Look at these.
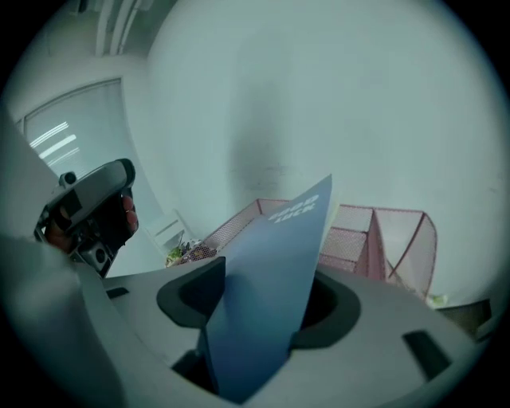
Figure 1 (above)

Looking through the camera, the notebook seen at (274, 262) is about 8.3 cm away.
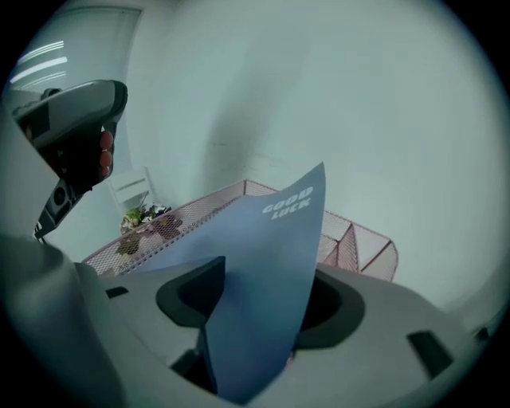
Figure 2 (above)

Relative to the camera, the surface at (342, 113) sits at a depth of 25.4 cm.
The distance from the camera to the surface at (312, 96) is 26.9 cm.
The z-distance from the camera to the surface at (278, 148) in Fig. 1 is 39.0 cm.
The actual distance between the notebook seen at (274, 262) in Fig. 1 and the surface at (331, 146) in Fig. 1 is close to 36.7 cm.
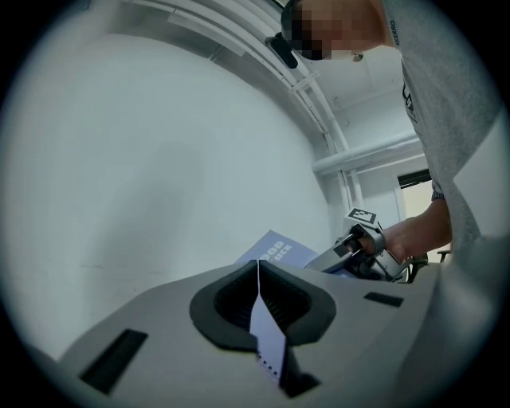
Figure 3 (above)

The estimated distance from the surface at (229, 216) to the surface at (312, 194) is 104.3 cm.
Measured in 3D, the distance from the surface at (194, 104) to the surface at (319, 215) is 148.1 cm.
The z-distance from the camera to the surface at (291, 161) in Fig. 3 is 108.1 cm.
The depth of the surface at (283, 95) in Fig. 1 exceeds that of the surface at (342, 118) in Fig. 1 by 4.5 cm.
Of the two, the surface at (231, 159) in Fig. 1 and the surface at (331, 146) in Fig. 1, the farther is the surface at (231, 159) in Fig. 1.
